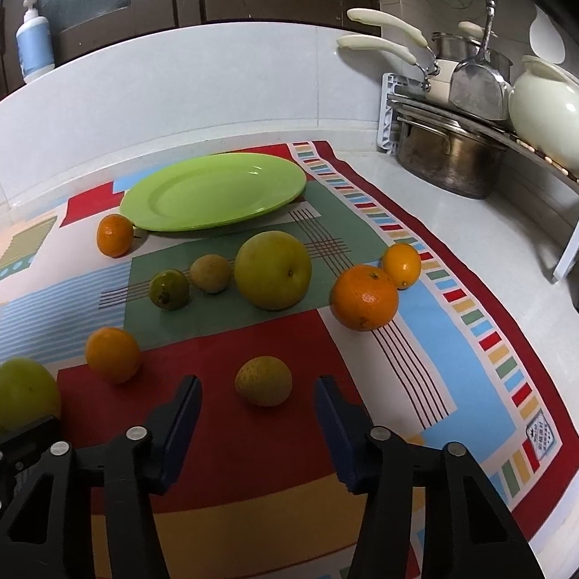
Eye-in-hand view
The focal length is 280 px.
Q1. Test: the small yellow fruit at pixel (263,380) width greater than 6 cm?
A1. No.

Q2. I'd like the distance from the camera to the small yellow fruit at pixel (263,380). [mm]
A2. 126

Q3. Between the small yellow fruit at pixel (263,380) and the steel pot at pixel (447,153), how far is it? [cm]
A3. 41.0

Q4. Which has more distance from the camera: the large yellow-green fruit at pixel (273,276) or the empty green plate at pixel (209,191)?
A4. empty green plate

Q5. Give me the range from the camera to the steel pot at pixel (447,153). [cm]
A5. 28.4

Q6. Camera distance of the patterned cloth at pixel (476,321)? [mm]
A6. 162

